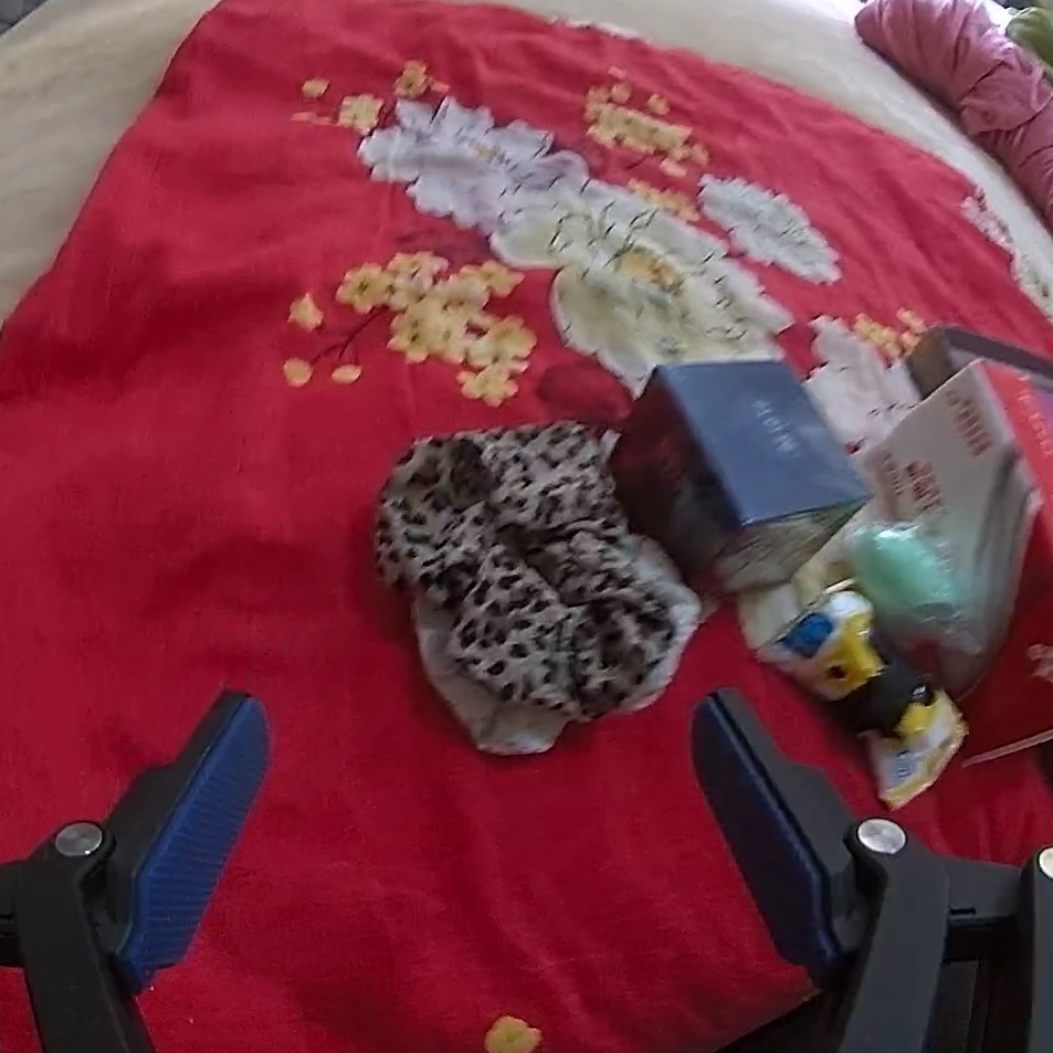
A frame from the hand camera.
Is the measured width of the leopard-print cloth at (x=532, y=570) below 20 cm? yes
Looking through the camera, how would the dark blue box at (x=747, y=460) have to move, left/right, up/down and forward/back, to end up at the leopard-print cloth at (x=532, y=570)? 7.8 cm to the left, then 3.8 cm down, then 0.3 cm back
